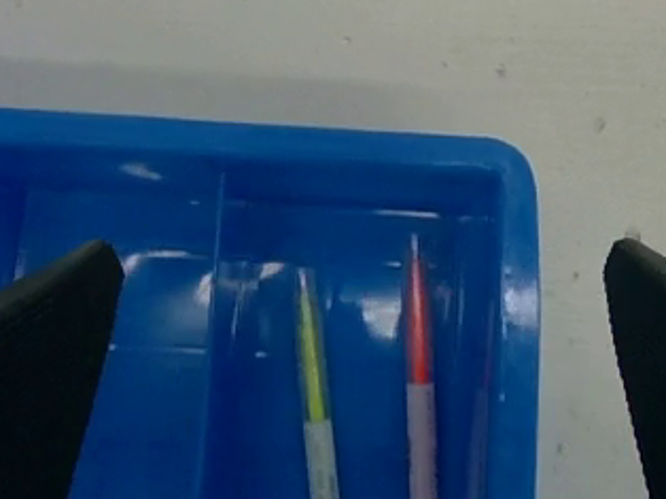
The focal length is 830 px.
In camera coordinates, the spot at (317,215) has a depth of 303 mm.
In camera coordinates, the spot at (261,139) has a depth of 233 mm.
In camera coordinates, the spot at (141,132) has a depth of 233 mm.
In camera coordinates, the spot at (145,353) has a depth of 306 mm.
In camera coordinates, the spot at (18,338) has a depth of 115 mm.
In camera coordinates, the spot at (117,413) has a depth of 305 mm.
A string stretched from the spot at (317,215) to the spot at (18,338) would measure 193 mm.
